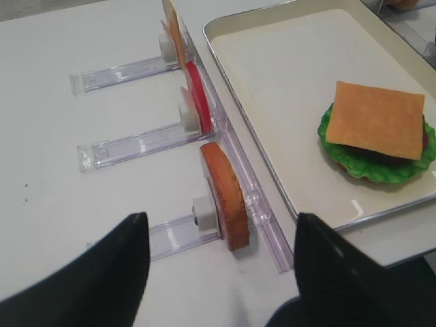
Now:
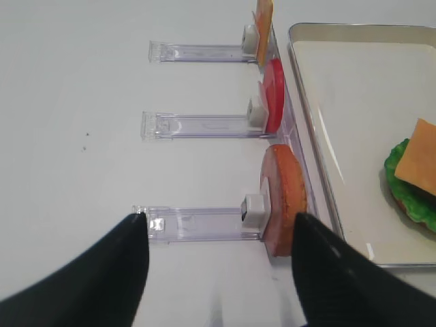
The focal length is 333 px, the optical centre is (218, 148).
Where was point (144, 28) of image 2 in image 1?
[61, 64]
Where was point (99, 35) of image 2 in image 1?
[17, 82]
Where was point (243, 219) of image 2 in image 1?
[197, 224]
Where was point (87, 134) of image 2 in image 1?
[26, 185]
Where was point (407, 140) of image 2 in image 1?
[332, 104]
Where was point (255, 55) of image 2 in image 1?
[177, 62]
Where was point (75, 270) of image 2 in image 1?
on the gripper
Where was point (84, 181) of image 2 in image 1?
[32, 233]
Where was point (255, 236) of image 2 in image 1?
[215, 236]
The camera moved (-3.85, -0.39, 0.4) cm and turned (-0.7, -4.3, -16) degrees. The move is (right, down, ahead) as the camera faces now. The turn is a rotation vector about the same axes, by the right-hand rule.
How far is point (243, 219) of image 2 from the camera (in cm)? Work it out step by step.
In image 1: (197, 224)
Lens distortion: small
Corrected for the turn = (197, 224) rotated by (0.7, 4.3, 16) degrees = (202, 214)
Shift in x = 202 - 243 = -41 px
Pixels from centre = 202 - 218 = -16 px
Depth = (focal length * move right - pixels from centre * move ahead) / shift = (333 * (-3.85) - (-16) * 0.4) / (-41) = (-1282.05 - (-6.4)) / (-41) = -1275.65 / (-41) = 31.1 cm
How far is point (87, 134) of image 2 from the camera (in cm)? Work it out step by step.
In image 1: (26, 185)
Lens distortion: small
Corrected for the turn = (26, 185) rotated by (0.7, 4.3, 16) degrees = (56, 131)
Shift in x = 56 - 87 = -31 px
Pixels from centre = 56 - 218 = -162 px
Depth = (focal length * move right - pixels from centre * move ahead) / shift = (333 * (-3.85) - (-162) * 0.4) / (-31) = (-1282.05 - (-64.8)) / (-31) = -1217.25 / (-31) = 39.3 cm
